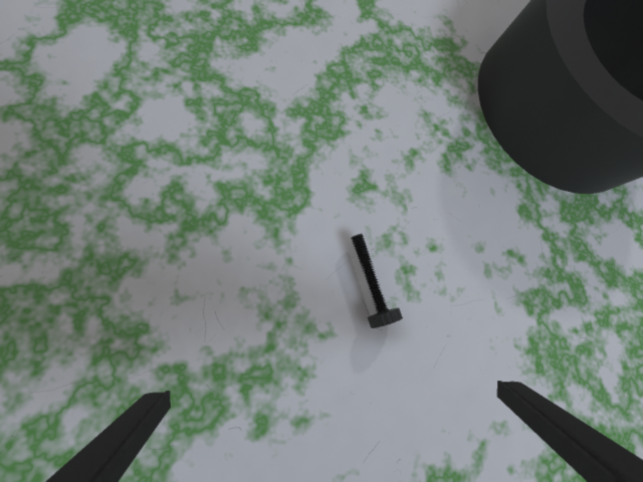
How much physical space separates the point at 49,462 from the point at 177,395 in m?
0.044

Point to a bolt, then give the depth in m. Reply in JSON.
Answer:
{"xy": [383, 312], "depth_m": 0.136}

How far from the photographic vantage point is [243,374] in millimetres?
130

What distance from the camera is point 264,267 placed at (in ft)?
0.464

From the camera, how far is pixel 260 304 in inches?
5.40

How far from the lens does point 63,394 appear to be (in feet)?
0.384

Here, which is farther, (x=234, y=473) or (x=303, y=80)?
(x=303, y=80)

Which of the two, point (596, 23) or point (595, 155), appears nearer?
point (595, 155)

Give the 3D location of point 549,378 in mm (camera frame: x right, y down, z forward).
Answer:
(109, 66, 153)

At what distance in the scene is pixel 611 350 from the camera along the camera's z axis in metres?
0.163

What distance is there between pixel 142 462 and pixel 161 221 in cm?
9.2

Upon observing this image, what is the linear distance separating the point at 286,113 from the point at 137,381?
0.444 ft

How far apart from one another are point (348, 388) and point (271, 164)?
107 mm

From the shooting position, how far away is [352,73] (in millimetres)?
176

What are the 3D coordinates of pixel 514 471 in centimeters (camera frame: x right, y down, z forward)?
(8.4, 10.1, 14.0)

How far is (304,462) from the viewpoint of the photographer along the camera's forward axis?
126mm

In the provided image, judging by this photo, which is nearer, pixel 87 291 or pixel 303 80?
pixel 87 291

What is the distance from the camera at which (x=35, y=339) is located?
0.392 feet
